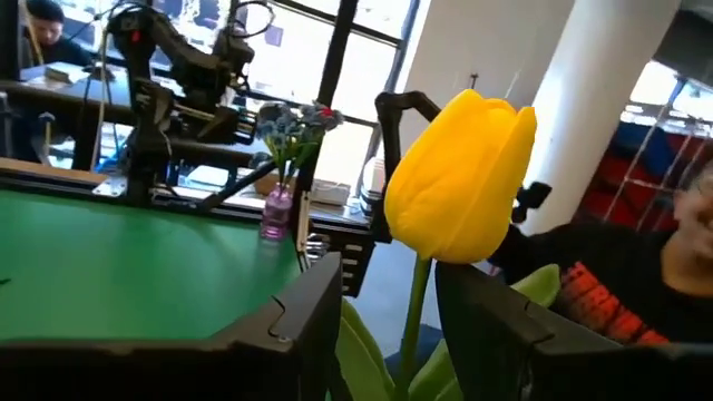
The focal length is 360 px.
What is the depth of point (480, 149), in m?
0.091
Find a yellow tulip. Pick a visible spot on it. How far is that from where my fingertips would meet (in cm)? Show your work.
Where the fingertips would meet: pixel (393, 266), depth ≈ 11.0 cm
Yellow tulip: pixel (459, 174), depth ≈ 9.1 cm
Ahead = object depth - fingertip depth = 9.1 - 11.0 = -1.9 cm
Right of the fingertips ≈ 1.5 cm
Down from the fingertips ≈ -2.7 cm
Total distance = √(ahead² + right² + down²) = √((-1.9)² + 1.5² + (-2.7)²) = 3.6 cm
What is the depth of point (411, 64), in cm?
322.3
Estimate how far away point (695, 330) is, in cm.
51.2
